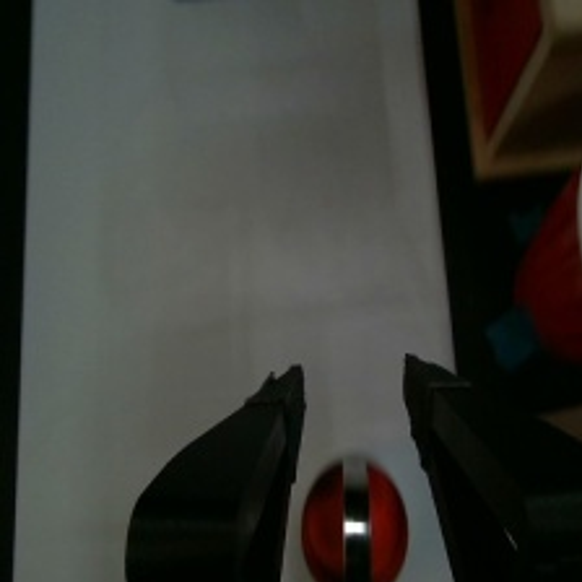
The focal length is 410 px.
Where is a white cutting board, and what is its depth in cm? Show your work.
Position in the image: (224, 196)
Edges: (24, 326), (448, 326)
Size in the image = 448 - 24 = 424 px
Real size ≈ 25.2 cm
Distance from the camera = focal length * real size / size in the image = 410 * 25.2 / 424 = 24.4 cm
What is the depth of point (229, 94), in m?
0.257
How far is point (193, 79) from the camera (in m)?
0.259
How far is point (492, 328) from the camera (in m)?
0.241
